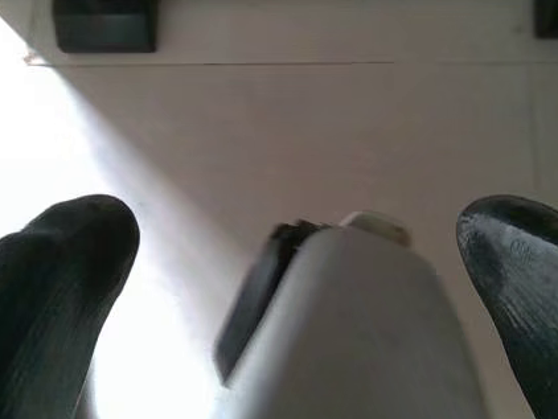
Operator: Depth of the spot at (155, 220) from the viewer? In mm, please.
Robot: 573
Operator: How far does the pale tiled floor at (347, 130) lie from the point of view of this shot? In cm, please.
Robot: 57.5
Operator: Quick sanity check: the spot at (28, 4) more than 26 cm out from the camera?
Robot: yes
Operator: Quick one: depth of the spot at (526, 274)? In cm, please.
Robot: 8.1
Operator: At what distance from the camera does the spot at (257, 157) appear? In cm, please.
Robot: 57.6
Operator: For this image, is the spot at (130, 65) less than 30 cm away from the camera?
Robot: no
